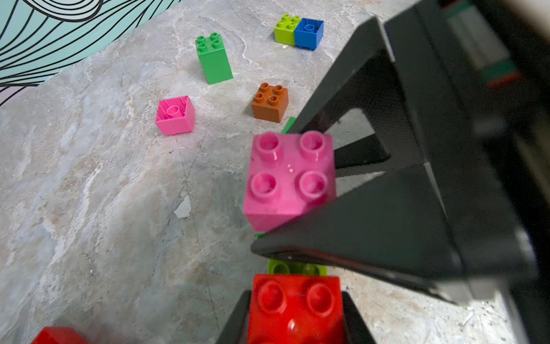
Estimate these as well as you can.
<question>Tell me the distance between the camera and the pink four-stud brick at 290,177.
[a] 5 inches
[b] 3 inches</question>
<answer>b</answer>
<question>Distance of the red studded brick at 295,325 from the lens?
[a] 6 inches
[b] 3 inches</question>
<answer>b</answer>
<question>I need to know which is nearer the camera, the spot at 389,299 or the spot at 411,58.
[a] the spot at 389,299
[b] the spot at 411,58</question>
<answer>b</answer>
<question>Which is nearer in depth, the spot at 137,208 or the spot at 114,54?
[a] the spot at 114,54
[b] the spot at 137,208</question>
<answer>b</answer>
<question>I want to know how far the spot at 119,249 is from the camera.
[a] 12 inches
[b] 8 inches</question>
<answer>b</answer>
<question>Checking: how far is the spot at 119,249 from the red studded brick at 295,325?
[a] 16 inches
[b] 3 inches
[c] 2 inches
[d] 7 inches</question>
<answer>d</answer>
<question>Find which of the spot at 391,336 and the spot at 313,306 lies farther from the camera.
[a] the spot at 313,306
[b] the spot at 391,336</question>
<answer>b</answer>
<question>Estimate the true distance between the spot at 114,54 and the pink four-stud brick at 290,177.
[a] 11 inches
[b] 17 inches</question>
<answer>b</answer>
